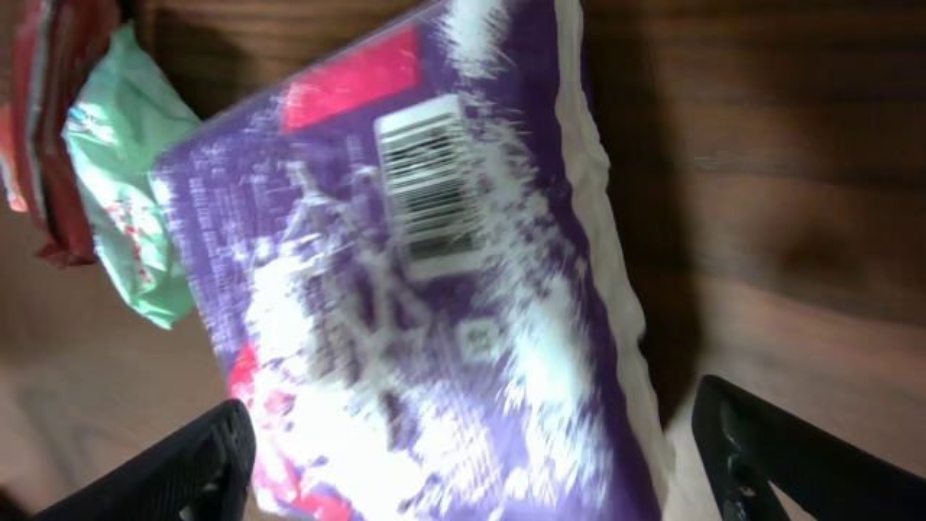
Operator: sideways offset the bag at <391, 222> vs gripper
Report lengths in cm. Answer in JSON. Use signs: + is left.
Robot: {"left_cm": 1.3}
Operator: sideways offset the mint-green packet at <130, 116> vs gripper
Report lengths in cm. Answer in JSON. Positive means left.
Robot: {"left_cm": 11.7}
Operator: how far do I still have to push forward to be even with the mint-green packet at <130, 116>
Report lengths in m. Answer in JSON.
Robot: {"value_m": 0.098}
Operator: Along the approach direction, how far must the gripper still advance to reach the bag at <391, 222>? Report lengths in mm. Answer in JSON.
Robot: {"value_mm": 16}
